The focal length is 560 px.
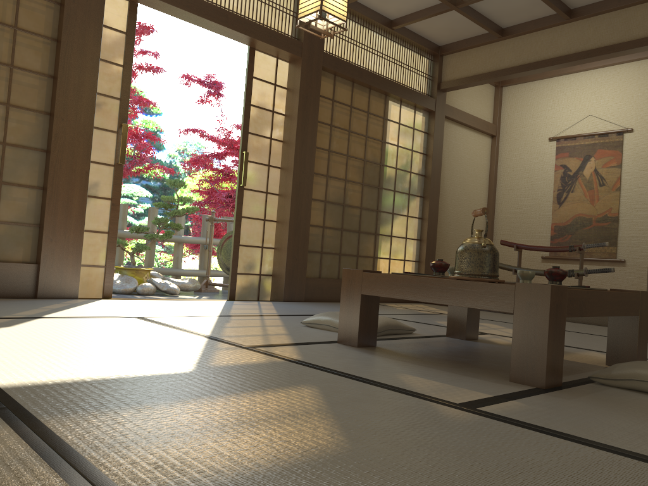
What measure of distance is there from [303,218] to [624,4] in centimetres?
348

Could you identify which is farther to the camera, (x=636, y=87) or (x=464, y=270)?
(x=636, y=87)

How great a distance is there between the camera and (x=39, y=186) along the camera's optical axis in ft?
12.2

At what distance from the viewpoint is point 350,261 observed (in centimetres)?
574

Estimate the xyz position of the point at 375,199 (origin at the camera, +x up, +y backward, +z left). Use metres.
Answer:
(0.47, -5.97, -0.55)

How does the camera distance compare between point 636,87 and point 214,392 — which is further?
point 636,87

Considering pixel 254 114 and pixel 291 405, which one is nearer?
pixel 291 405

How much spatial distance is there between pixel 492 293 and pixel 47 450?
1541 mm

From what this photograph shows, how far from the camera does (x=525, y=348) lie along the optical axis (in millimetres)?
1940

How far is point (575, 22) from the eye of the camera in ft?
17.9

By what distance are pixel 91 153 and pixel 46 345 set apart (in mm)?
2400

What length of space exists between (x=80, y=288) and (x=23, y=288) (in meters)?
0.45

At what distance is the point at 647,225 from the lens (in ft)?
19.9

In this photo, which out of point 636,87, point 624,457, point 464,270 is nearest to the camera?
point 624,457

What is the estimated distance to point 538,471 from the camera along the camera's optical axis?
107 cm

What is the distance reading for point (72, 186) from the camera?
377cm

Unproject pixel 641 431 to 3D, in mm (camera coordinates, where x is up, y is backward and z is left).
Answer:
(-479, -1424, -807)

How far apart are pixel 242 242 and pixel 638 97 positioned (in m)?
4.70

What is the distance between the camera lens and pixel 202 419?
124cm

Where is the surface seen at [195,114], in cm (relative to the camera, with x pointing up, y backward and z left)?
(256, -1122, 257)

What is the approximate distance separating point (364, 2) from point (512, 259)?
12.0 ft

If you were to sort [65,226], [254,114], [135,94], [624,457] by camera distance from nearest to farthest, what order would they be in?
[624,457] < [65,226] < [254,114] < [135,94]

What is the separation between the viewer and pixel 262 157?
16.7 feet
